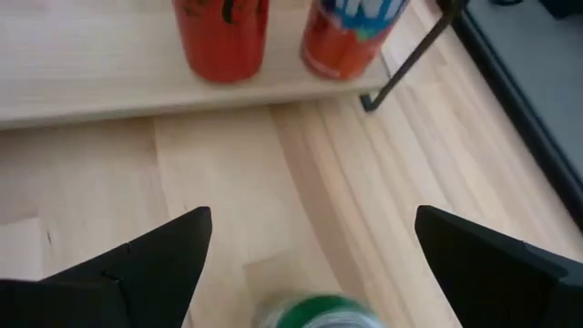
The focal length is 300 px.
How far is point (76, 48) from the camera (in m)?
0.233
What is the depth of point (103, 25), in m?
0.245
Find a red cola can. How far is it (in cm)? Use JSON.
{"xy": [221, 24], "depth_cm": 18.1}
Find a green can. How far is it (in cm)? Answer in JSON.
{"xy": [319, 311], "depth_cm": 12.9}
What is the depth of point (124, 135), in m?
0.259
